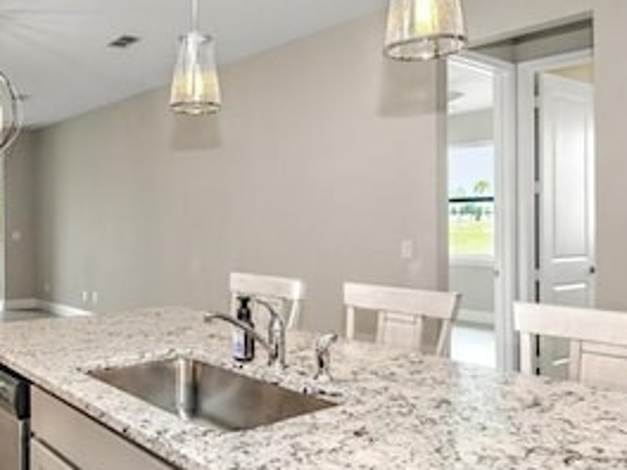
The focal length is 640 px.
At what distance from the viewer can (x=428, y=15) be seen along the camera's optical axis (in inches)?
65.4

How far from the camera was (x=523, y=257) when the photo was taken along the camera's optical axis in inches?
184

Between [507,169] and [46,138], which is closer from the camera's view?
[507,169]

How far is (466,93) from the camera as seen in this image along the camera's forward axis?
767 cm

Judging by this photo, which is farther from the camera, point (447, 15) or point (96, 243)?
point (96, 243)

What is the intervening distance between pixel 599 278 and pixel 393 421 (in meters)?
2.44

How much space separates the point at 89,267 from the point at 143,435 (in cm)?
712

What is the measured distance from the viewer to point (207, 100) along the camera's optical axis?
241 cm

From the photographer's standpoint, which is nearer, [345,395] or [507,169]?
[345,395]

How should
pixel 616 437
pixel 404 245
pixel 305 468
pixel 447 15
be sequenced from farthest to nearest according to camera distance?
pixel 404 245
pixel 447 15
pixel 616 437
pixel 305 468

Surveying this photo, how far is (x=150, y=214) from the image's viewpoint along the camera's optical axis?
6.66m

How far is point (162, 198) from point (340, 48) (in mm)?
2687

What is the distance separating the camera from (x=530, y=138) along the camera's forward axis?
15.4ft

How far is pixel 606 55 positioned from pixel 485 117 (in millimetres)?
5134

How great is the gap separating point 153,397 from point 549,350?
352 centimetres

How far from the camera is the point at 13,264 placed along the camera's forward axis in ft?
28.9

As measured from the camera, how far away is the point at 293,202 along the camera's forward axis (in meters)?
5.03

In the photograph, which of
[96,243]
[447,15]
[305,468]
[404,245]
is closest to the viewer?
[305,468]

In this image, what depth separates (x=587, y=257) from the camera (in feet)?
16.2

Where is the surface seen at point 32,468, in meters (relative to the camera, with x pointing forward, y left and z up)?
(1.72, 0.81, -0.67)

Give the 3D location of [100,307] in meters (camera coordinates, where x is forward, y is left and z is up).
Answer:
(7.66, 2.69, -0.91)

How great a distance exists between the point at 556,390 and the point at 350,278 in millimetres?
2954

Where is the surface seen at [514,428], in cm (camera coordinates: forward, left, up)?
(140, -39, -39)
